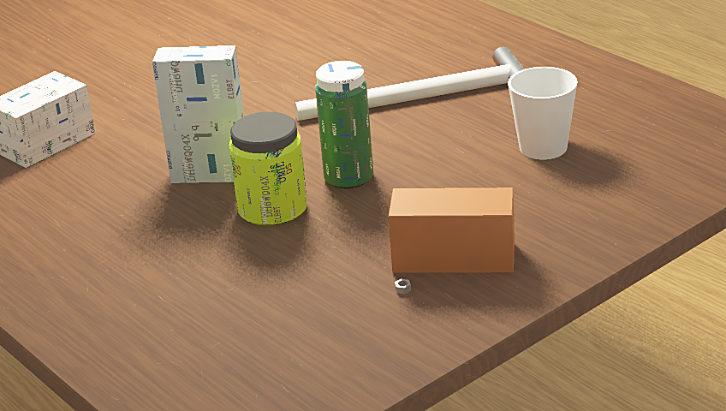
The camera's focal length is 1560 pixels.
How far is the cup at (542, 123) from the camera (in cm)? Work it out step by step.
Physical size ≈ 11.5 cm
Endpoints: (542, 67), (542, 158)
Size in pixels = 158 − 67 = 91 px
Depth = focal length × physical size ÷ size in pixels = 1560 × 11.5 ÷ 91 = 197.1 cm
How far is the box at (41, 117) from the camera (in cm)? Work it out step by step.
Physical size ≈ 9.8 cm
Endpoints: (26, 84), (57, 151)
Size in pixels = √((57 − 26)² + (151 − 84)²) = 74 px
Depth = focal length × physical size ÷ size in pixels = 1560 × 9.8 ÷ 74 = 206.6 cm
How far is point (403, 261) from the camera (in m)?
1.726
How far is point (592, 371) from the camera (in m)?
2.591
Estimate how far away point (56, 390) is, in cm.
163.1
